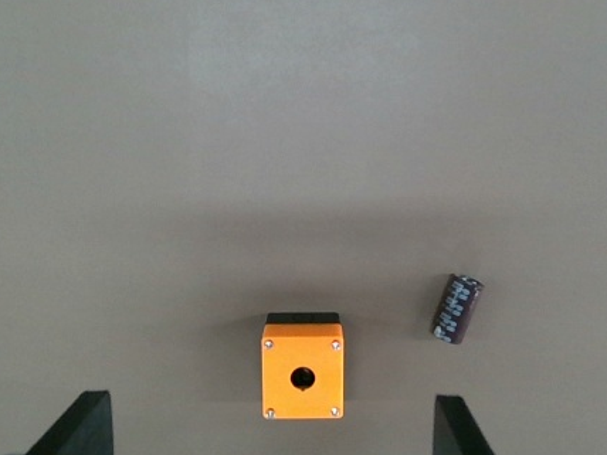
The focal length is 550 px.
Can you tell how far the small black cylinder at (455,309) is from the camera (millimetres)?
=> Roughly 516 mm from the viewpoint.
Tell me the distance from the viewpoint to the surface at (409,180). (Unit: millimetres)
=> Approximately 515 mm.
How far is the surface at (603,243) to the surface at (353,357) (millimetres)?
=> Around 269 mm, point to point.
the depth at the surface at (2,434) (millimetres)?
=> Approximately 574 mm.
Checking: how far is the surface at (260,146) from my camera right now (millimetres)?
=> 510 mm.
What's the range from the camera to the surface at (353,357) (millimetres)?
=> I'd say 553 mm.
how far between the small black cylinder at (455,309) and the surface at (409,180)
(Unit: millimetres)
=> Roughly 129 mm.
